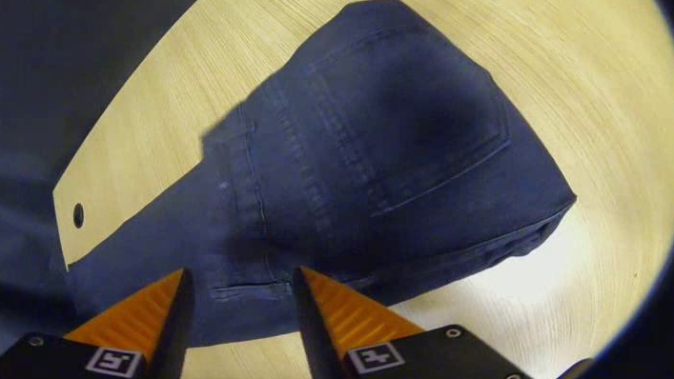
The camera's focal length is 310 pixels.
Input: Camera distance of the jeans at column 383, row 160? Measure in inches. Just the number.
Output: 8.1
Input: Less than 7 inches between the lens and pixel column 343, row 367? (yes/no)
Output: Yes
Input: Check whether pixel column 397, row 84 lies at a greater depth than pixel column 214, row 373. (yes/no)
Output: No
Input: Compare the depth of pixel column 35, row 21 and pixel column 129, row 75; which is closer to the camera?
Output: pixel column 35, row 21
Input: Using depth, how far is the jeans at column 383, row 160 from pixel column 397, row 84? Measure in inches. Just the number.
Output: 2.4
